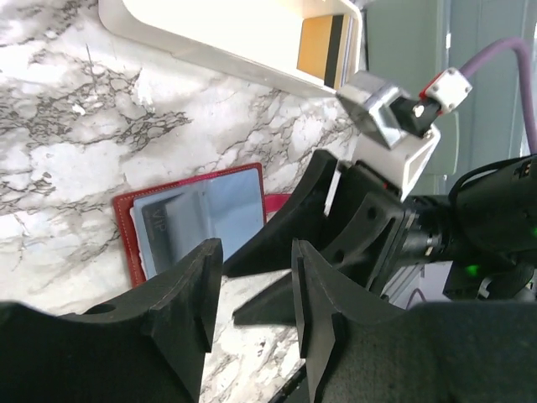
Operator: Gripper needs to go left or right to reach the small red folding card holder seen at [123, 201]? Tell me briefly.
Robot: Left, that's it.
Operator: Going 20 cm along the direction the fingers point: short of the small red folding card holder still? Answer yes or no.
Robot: no
